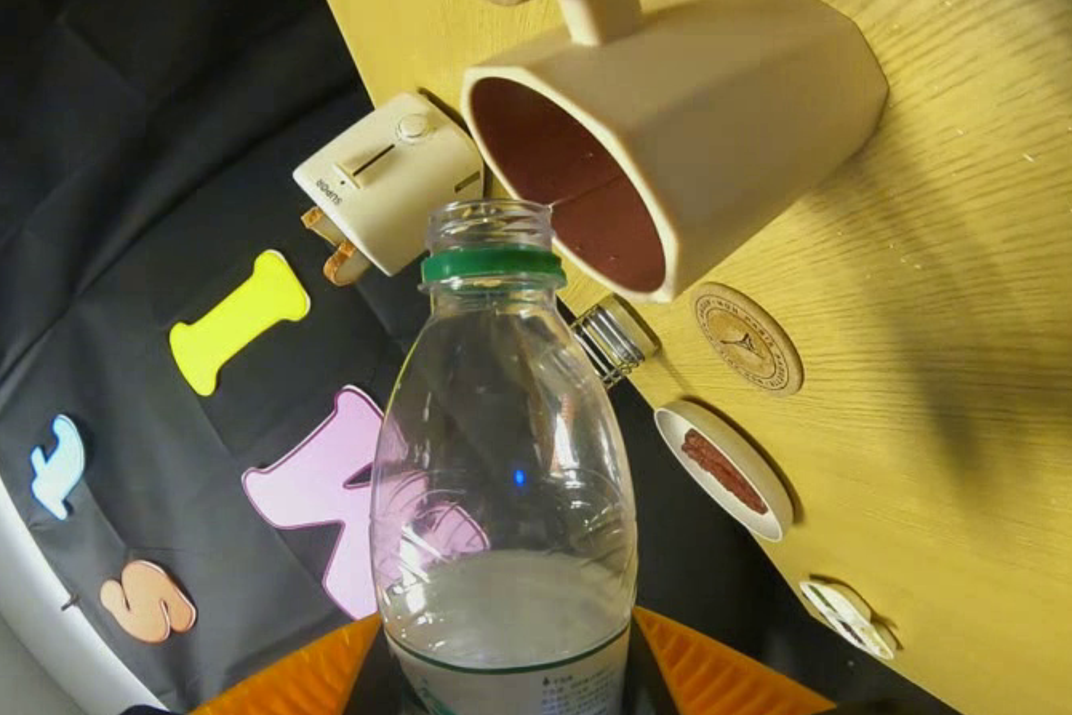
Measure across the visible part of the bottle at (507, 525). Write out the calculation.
Real size ~ 5.6 cm
Edge pixels: (372, 525), (634, 525)
Size in pixels = 634 - 372 = 262 px
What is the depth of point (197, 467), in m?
0.79
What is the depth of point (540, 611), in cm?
9.6
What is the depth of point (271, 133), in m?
0.80
